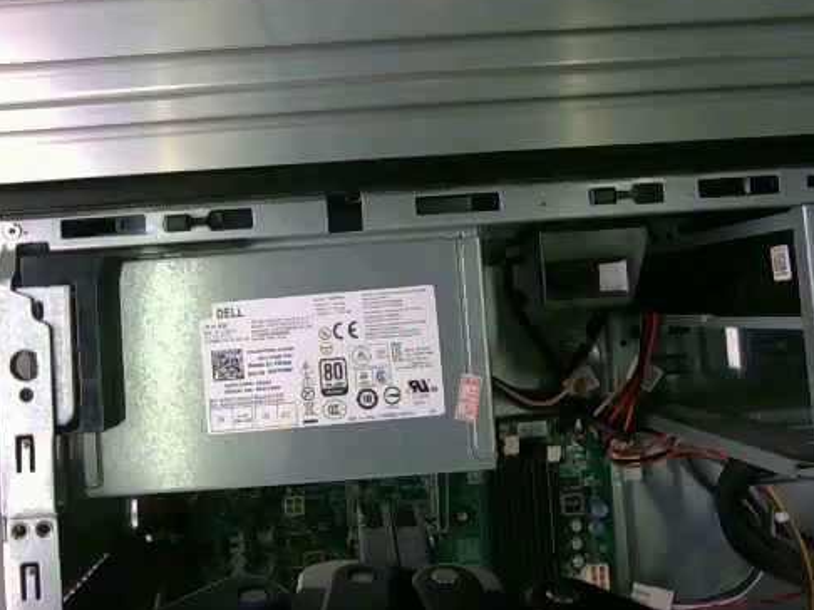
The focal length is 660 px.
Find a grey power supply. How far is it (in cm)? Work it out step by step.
Position in the image: (295, 362)
Endpoints: (123, 375), (484, 348)
Size in pixels = sqrt((484 - 123)^2 + (375 - 348)^2) = 362 px
True size: about 11.8 cm
Depth = focal length * true size / size in pixels = 660 * 11.8 / 362 = 21.5 cm
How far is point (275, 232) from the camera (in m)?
0.21
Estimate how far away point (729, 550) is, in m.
0.37
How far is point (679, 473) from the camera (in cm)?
36.9
